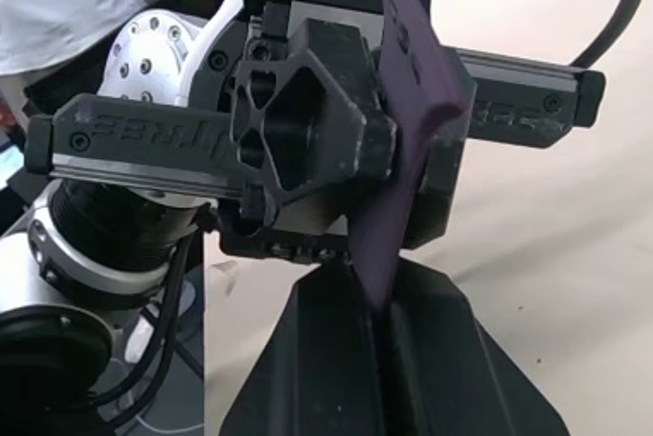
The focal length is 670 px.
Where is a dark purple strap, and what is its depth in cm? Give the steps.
Location: (420, 83)
Edges: (387, 302), (428, 19)
Size in the image = sqrt((428 - 387)**2 + (302 - 19)**2) = 286 px
True size ~ 3.4 cm
Distance = focal length * true size / size in the image = 670 * 3.4 / 286 = 8.0 cm
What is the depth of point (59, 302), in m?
0.303
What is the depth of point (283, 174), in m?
0.098
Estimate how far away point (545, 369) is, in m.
0.259
